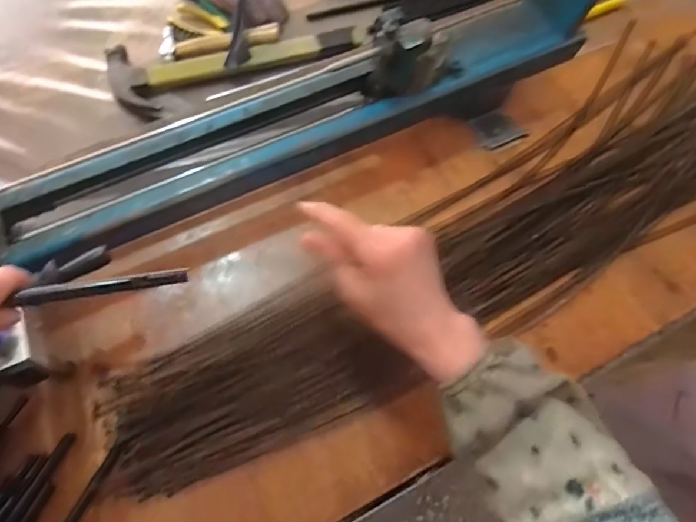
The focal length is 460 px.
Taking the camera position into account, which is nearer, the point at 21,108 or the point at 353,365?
the point at 353,365

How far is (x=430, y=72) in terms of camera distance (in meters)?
0.472

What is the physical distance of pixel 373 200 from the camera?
52.5 cm

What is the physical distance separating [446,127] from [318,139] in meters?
0.181

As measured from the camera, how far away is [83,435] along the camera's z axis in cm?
38.6

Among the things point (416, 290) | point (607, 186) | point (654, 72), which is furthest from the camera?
point (654, 72)

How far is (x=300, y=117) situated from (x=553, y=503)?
389 mm

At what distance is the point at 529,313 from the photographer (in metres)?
0.488

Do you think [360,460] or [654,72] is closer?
[360,460]

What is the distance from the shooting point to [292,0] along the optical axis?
0.626 metres

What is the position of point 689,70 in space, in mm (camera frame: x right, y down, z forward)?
(439, -253, 646)

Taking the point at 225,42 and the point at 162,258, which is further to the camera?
the point at 225,42

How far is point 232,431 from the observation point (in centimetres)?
41.6

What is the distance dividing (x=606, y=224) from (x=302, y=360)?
0.355 meters

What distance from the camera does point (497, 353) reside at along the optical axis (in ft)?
1.120

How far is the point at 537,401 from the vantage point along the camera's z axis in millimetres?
320

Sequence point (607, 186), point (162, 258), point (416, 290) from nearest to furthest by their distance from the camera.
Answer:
point (416, 290)
point (162, 258)
point (607, 186)

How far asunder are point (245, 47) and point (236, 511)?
506 millimetres

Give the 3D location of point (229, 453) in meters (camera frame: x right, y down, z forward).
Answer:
(-0.108, 0.169, 0.411)

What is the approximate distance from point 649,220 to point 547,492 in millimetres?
359

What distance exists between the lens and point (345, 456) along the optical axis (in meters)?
0.427

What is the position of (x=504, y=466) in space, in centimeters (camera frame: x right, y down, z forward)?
(9.5, 12.8, 32.0)

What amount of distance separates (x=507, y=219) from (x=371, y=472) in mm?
294
